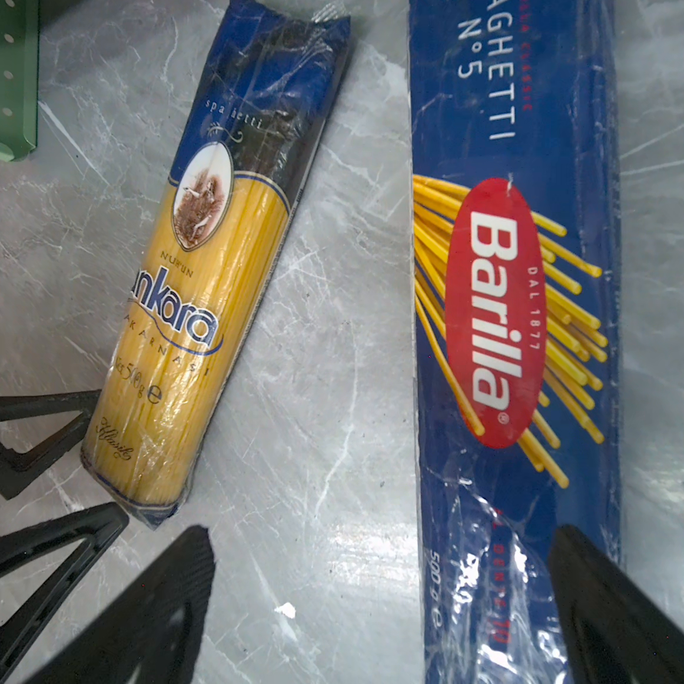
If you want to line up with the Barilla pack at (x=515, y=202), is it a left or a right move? right
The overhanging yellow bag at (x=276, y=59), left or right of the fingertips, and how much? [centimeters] left by 5.2
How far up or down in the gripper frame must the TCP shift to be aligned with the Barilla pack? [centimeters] up by 6.1
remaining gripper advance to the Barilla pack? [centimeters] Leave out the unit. 7.3
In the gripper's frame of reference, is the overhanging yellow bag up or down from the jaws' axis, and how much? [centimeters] up by 10.7
